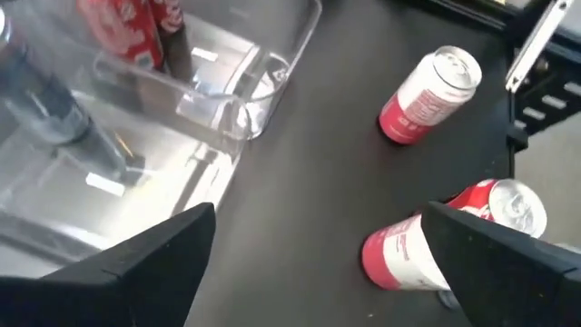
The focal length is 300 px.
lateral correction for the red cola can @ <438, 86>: Right by 5.4 inches
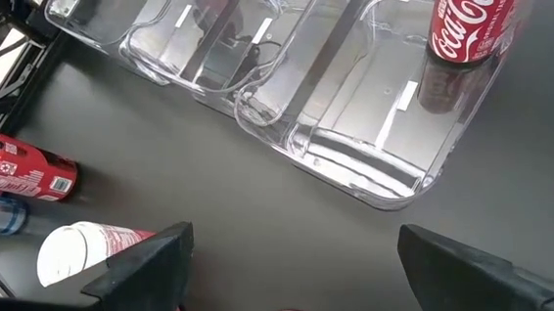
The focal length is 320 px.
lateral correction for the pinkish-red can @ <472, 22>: Right by 6.2 inches
